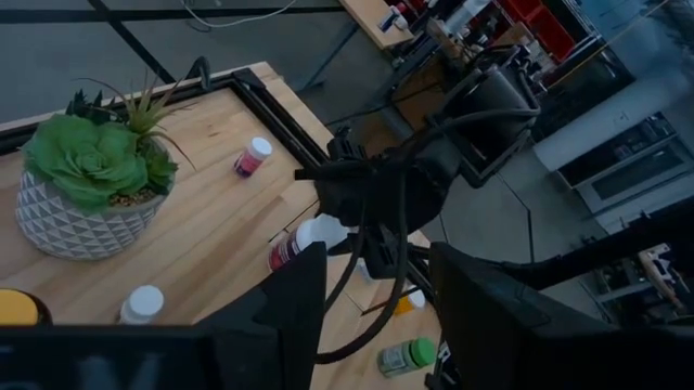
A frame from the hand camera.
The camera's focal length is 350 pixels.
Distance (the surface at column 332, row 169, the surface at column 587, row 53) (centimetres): 524.3
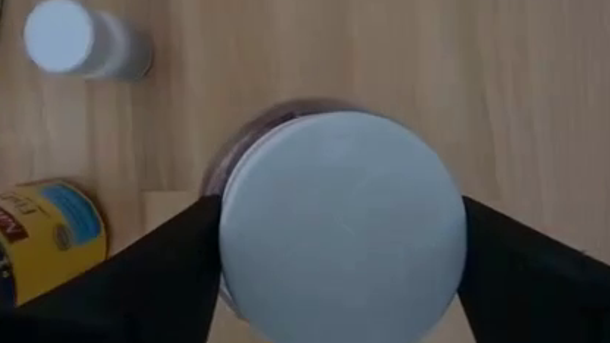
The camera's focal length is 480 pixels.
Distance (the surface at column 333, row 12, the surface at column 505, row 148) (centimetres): 10.1
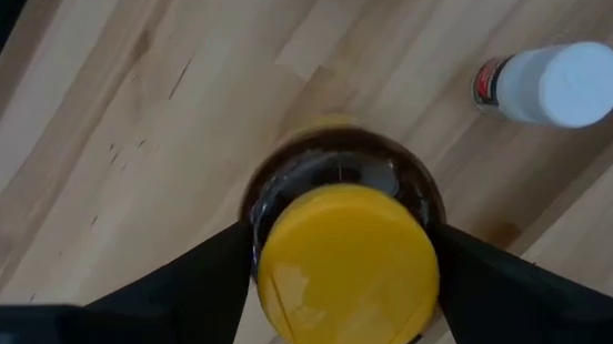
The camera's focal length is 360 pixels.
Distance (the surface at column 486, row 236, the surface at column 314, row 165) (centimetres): 17.2
